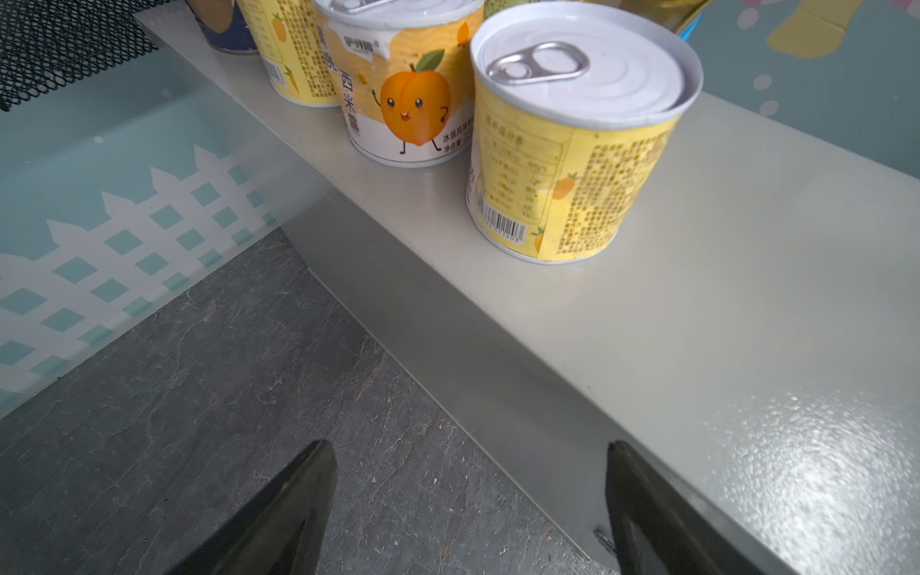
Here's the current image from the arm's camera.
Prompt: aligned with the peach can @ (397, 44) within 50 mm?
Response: no

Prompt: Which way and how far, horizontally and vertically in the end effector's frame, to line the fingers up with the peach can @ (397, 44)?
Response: left: 24 mm; up: 107 mm

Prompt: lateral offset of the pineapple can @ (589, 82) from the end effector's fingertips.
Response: right: 41 mm

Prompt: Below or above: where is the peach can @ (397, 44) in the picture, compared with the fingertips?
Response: above

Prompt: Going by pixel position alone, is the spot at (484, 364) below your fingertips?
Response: no

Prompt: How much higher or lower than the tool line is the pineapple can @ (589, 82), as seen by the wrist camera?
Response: up: 94 mm

